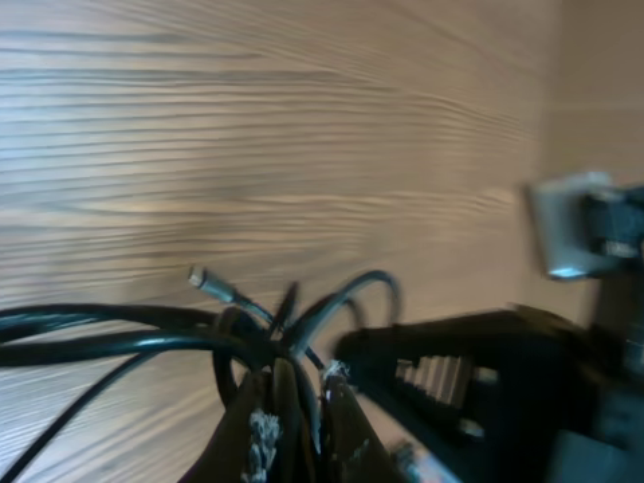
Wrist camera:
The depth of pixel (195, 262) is 0.35 metres.
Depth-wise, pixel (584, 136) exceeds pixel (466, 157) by 0.17 metres.
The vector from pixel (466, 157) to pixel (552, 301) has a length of 0.42 metres.
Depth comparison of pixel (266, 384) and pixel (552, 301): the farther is pixel (552, 301).
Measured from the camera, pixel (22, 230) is 0.26 metres away.
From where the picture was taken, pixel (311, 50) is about 0.40 metres away.
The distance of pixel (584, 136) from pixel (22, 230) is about 0.90 metres.
